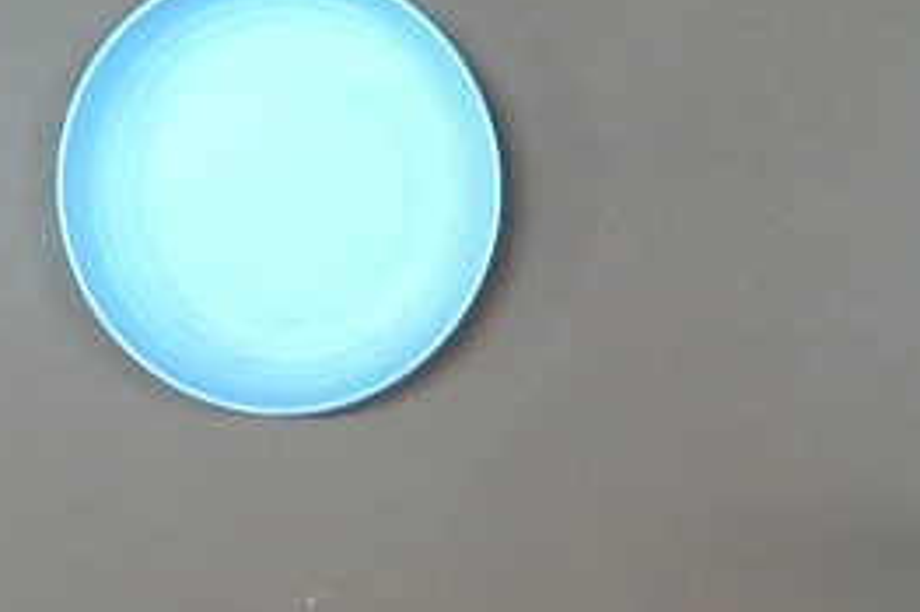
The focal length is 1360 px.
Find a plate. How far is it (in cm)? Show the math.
Location: (274, 173)
Endpoints: (57, 187), (498, 187)
Span in the image = 498 - 57 = 441 px
Physical span: about 19.8 cm
Depth = focal length * physical span / span in the image = 1360 * 19.8 / 441 = 61.1 cm
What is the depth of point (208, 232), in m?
0.619
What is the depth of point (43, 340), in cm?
63.7
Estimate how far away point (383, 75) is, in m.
0.607
